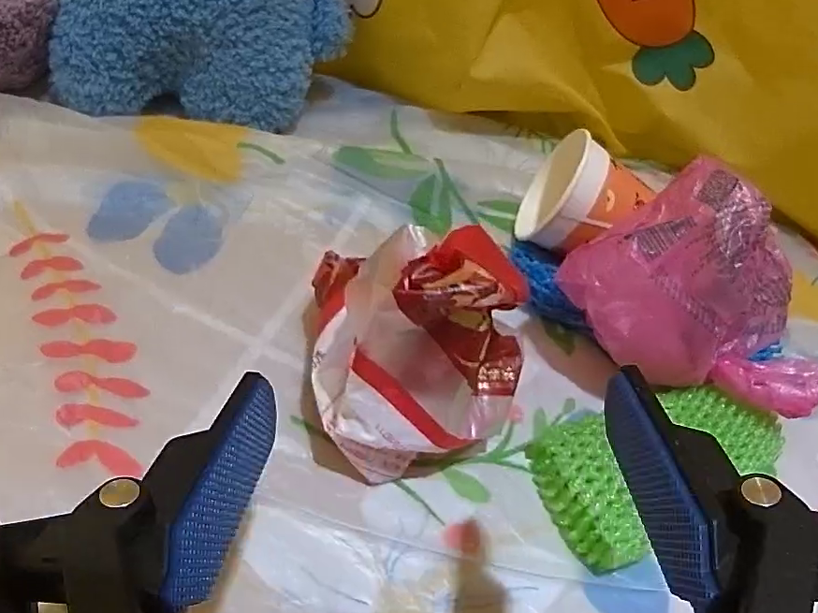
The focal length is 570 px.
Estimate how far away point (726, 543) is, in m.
0.07
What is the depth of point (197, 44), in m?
0.29
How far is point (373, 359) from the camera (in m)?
0.16
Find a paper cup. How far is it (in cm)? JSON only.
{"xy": [580, 192], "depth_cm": 28.6}
